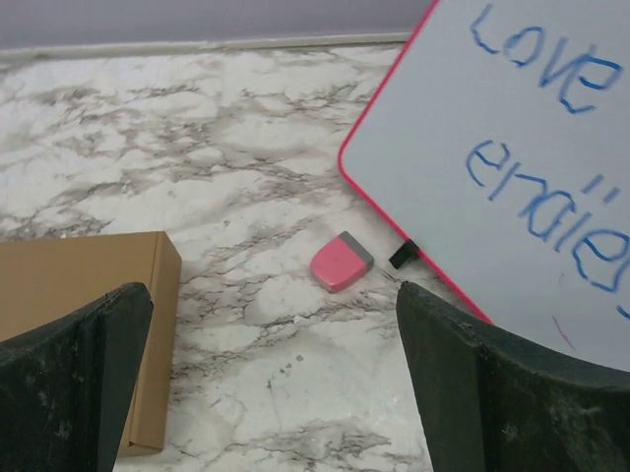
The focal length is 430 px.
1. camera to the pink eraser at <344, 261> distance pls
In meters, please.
0.409 m
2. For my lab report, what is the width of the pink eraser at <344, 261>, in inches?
2.2 in
